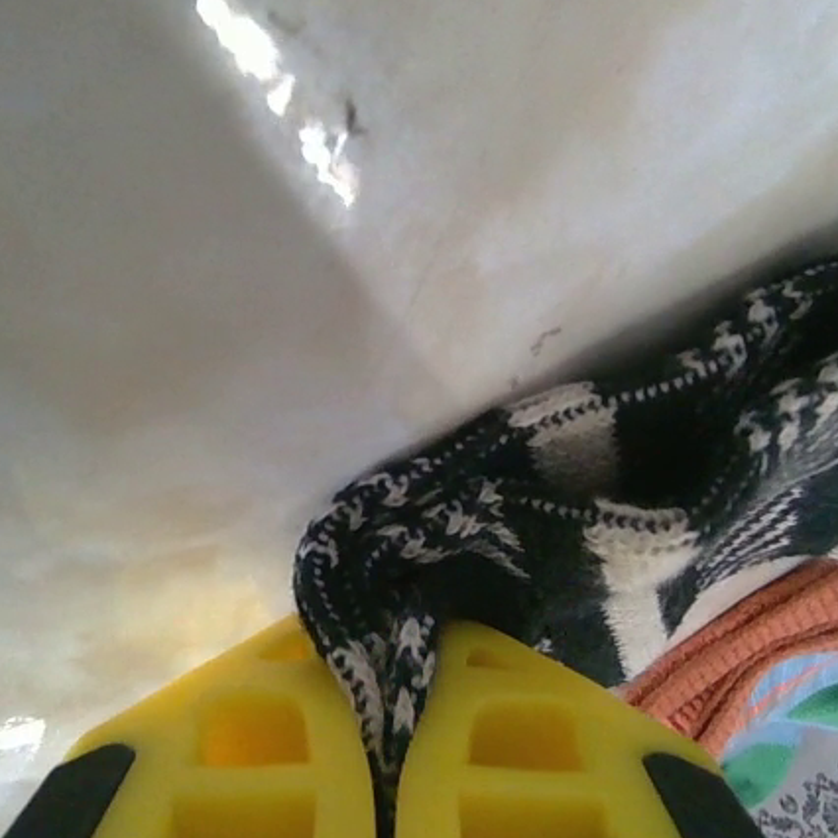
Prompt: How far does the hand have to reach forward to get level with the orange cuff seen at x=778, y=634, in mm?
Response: 86 millimetres.

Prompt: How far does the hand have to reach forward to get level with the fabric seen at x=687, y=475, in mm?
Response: 10 millimetres.

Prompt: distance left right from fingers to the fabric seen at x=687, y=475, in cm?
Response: Right 3.6 centimetres.

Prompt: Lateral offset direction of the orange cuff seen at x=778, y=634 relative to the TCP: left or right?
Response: Right.

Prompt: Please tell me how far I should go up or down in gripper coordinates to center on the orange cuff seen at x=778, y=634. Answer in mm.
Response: Down 78 millimetres.

